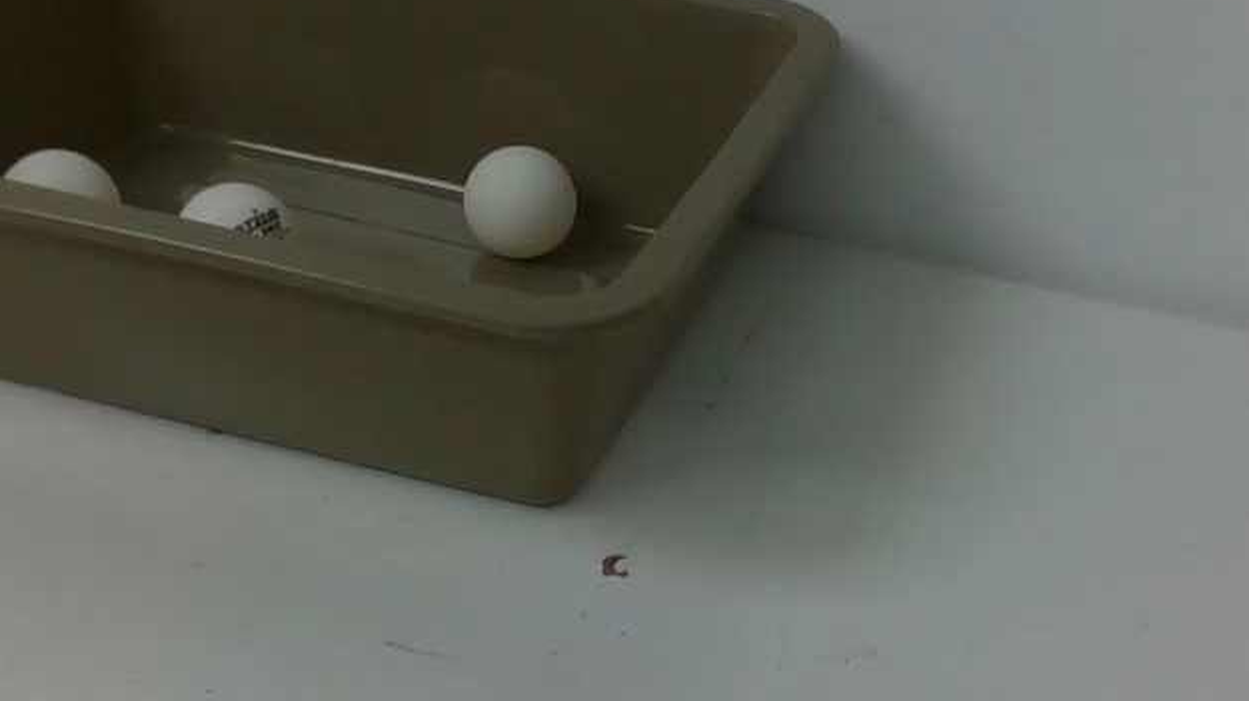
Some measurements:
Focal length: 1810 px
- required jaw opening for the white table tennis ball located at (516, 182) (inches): 1.6
